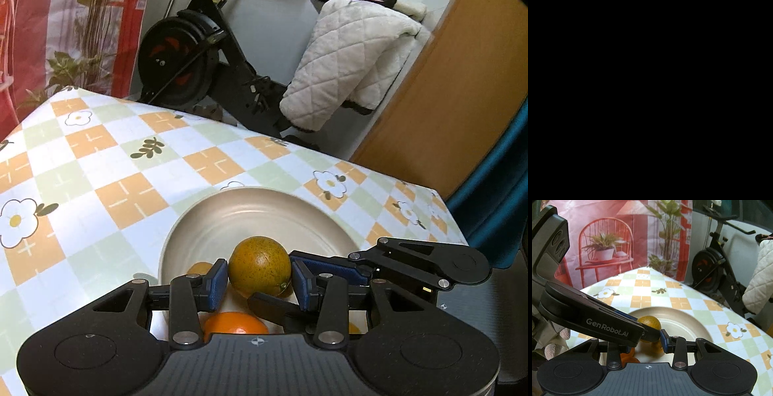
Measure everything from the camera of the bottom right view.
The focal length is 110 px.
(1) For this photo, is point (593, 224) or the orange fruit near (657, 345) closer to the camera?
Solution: orange fruit near (657, 345)
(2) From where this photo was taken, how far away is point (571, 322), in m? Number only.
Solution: 0.059
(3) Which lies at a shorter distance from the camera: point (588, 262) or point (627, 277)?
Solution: point (627, 277)
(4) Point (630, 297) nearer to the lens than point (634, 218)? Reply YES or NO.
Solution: YES
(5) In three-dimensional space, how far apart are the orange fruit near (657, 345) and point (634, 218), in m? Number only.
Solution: 0.823
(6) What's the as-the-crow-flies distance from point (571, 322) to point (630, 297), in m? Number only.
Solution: 0.271
